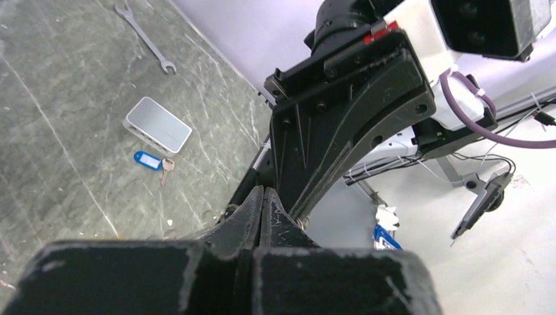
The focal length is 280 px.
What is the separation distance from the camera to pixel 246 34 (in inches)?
28.77

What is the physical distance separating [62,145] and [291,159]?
39.5cm

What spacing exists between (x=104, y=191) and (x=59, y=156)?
78 mm

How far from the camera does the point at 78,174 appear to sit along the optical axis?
0.41m

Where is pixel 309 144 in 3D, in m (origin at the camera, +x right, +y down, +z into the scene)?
(0.021, -0.010, 0.186)

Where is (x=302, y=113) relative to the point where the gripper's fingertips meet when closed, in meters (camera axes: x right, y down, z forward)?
(0.024, -0.049, 0.047)

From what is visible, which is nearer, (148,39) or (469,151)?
(148,39)

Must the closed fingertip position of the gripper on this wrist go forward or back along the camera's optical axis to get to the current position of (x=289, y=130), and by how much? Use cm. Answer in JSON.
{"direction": "forward", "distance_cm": 5.4}

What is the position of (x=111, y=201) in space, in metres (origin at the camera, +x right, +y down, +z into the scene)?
(-0.252, 0.065, 0.428)

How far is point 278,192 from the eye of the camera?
18.5 centimetres

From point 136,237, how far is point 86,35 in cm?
37.2

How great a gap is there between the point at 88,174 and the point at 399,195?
39.34 inches

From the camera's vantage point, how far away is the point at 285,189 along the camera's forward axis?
18.2 cm

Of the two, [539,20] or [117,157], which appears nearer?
[539,20]

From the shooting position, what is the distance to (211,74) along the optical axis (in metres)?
0.68

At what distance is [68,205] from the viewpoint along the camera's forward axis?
1.276 feet

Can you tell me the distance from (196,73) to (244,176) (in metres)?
0.26

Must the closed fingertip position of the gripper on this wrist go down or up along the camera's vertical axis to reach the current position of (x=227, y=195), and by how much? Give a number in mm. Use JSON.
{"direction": "down", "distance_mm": 55}

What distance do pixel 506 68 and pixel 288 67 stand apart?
1.629 feet

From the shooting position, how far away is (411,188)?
1.05 meters

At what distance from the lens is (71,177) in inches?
15.87

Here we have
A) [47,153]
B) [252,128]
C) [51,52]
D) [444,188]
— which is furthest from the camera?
[444,188]

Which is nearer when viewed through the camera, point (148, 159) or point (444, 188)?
point (148, 159)

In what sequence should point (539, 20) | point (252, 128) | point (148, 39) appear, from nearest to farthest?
point (539, 20) → point (148, 39) → point (252, 128)

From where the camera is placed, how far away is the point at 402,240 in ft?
3.90

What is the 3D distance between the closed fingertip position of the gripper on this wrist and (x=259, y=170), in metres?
0.51

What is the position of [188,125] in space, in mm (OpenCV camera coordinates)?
(-181, -70, 578)
